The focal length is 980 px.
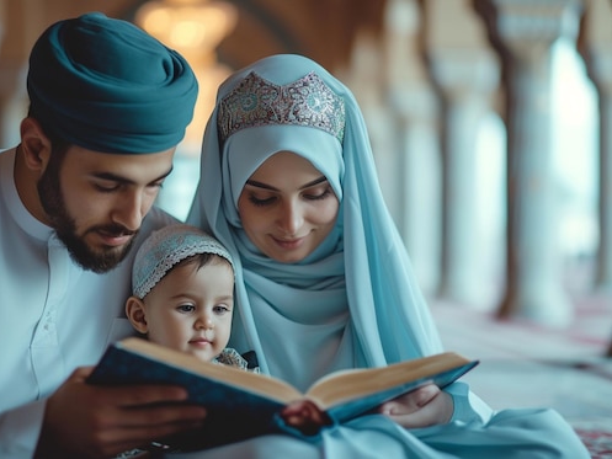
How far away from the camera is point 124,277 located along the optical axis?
2.55 m

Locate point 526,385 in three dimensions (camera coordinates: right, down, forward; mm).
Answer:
(1212, 860, 5442)

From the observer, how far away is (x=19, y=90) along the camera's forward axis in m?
15.1

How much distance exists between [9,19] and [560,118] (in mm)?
14575

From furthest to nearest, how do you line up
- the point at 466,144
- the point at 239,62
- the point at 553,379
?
the point at 239,62
the point at 466,144
the point at 553,379

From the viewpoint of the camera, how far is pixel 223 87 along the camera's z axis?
109 inches

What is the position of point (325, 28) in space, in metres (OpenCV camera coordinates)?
(0.37, -3.78, 18.54)

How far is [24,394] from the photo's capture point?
7.63 ft

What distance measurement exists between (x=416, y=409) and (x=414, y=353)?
0.36 m

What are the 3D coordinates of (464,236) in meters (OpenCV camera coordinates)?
(2.03, 0.09, 12.62)

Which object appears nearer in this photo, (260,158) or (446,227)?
(260,158)

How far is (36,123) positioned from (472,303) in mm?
10846

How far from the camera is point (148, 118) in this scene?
7.07ft

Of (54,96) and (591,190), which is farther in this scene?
(591,190)

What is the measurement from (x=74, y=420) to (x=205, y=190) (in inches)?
36.7

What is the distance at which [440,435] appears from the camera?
6.88ft

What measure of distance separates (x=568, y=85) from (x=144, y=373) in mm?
23598

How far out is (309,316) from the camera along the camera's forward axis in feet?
8.67

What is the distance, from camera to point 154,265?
2.35 m

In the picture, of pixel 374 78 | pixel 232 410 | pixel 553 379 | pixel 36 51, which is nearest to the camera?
pixel 232 410

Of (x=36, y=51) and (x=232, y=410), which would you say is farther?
(x=36, y=51)

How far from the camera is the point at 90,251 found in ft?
7.28

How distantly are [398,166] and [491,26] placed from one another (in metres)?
6.07
